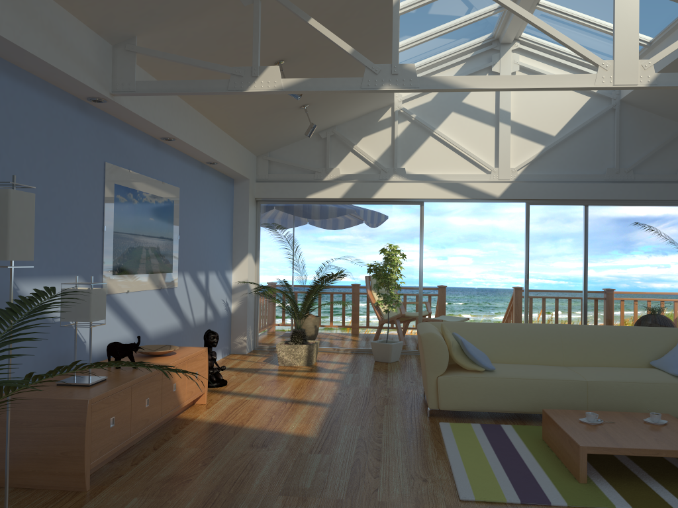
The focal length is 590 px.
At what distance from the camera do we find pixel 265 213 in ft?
25.6

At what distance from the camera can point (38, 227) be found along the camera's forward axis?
3.38 m

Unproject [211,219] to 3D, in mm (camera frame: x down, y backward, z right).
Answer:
(-387, -6540, -1420)

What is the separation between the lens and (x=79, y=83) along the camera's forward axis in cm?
348

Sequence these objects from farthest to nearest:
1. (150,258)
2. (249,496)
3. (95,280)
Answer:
(150,258) > (95,280) > (249,496)

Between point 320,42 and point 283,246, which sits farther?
point 283,246

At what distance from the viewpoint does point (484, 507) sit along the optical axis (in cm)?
281

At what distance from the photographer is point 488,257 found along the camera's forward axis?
13.9 metres

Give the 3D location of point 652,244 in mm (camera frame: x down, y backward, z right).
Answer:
(-119, -7263, 3878)

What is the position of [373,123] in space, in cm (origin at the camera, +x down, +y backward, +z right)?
(-170, -765, 44)

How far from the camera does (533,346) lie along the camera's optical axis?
497 cm

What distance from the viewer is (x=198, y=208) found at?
6099 millimetres

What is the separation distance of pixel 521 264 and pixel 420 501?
11556 millimetres

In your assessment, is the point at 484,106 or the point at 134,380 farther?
the point at 484,106

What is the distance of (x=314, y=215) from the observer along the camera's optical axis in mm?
7735

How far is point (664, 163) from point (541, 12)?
2.46m

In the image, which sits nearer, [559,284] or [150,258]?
[150,258]

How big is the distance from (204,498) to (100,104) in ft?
8.59

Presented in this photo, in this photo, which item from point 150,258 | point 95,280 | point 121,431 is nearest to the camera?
point 121,431

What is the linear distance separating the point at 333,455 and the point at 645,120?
6.12 metres

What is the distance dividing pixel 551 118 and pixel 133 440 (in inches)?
246

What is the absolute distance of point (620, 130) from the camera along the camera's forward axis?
24.1 ft

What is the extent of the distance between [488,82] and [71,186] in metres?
2.68
